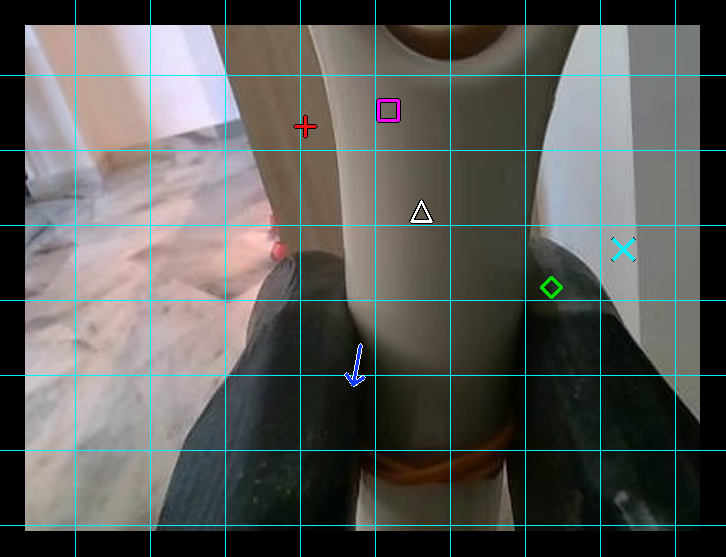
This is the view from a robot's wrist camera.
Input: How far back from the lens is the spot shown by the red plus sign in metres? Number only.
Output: 1.042
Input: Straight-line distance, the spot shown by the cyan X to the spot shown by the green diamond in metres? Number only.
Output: 0.715
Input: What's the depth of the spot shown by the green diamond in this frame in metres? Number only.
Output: 0.079
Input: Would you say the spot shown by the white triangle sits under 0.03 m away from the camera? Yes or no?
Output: No.
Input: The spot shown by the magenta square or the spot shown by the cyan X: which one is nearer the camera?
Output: spot shown by the magenta square
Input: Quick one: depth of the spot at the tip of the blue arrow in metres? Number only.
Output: 0.067
